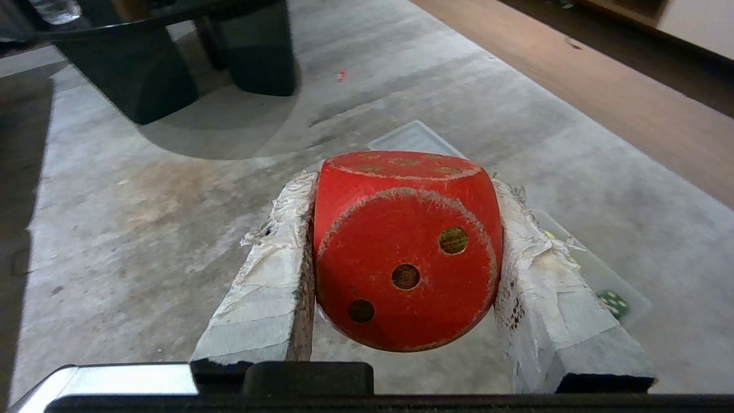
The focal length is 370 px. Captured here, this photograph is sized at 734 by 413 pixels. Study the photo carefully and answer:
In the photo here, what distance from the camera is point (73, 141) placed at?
48.59 inches

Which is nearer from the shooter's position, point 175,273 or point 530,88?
point 175,273

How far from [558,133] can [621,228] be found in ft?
1.106

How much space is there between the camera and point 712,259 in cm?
76.6

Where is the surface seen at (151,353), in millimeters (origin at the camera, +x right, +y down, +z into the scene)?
(-438, 293, 741)

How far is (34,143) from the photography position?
124.8 cm

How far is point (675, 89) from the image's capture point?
112.6 centimetres

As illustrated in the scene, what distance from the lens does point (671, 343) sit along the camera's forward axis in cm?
67.0

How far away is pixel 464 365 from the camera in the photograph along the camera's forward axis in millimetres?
681

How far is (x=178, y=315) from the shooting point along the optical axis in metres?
0.797

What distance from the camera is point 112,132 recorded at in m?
1.247

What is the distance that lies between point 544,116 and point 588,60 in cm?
38.1

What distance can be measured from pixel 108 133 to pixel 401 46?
110.0cm

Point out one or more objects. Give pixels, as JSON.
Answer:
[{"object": "red die", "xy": [405, 252]}]

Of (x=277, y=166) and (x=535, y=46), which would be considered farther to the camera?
(x=535, y=46)

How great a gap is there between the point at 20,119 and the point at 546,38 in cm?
198.4

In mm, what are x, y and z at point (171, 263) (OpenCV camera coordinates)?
(-472, 131, 882)

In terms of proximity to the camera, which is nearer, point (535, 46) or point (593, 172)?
point (593, 172)
